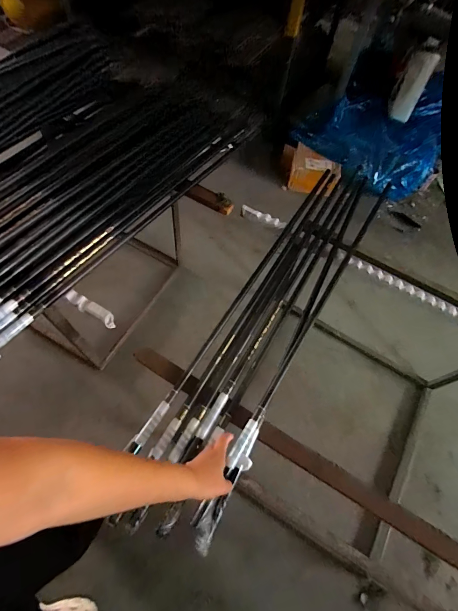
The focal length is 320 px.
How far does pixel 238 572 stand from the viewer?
100.8 cm

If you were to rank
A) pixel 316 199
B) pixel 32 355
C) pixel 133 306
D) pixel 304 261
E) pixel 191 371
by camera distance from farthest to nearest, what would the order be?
pixel 133 306 → pixel 32 355 → pixel 316 199 → pixel 304 261 → pixel 191 371

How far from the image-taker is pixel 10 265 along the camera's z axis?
0.64 metres

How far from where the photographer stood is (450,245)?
148.6 cm

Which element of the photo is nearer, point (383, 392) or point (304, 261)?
point (304, 261)

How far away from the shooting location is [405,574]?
37.10 inches

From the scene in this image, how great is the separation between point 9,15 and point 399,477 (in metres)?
2.82

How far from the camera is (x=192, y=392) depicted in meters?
0.66

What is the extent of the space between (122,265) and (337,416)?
1017mm

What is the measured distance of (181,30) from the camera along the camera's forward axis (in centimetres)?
128.6

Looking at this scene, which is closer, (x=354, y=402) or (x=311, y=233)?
(x=311, y=233)

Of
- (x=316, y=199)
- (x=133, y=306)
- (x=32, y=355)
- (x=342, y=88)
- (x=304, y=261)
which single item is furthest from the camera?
(x=342, y=88)

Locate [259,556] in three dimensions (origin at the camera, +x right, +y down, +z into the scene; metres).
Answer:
(0.096, 0.801, 1.030)

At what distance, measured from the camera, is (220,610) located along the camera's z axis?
942mm

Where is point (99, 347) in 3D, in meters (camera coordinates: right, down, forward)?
(-0.480, 0.157, 1.197)

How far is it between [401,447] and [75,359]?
117.8 cm

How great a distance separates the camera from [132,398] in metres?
1.13

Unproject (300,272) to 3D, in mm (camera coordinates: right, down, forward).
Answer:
(178, -82, 799)

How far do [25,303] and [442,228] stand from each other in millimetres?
1687

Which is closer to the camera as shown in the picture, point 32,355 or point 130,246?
point 32,355

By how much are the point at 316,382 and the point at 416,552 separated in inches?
22.57

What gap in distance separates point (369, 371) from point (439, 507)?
47.0cm

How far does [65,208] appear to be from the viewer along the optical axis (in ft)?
2.38
